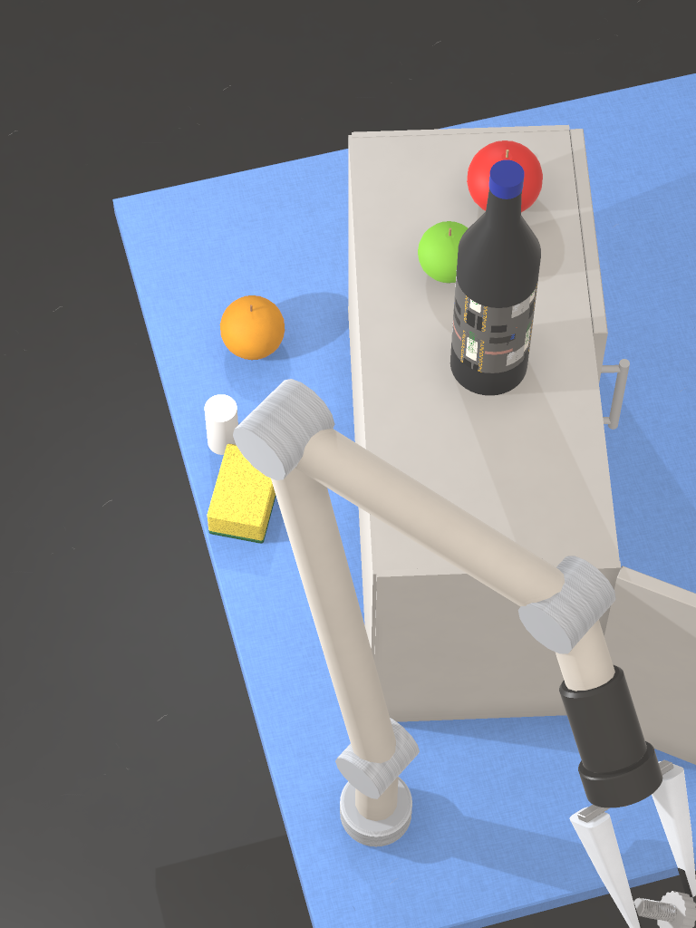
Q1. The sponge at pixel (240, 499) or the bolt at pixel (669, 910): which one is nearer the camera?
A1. The bolt.

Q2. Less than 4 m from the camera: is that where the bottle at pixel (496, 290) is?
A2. Yes.

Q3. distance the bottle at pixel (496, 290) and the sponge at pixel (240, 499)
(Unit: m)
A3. 0.53 m.

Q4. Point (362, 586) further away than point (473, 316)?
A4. Yes.

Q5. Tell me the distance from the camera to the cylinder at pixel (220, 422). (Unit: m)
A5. 2.55 m.

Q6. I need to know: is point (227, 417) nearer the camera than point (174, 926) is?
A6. Yes.

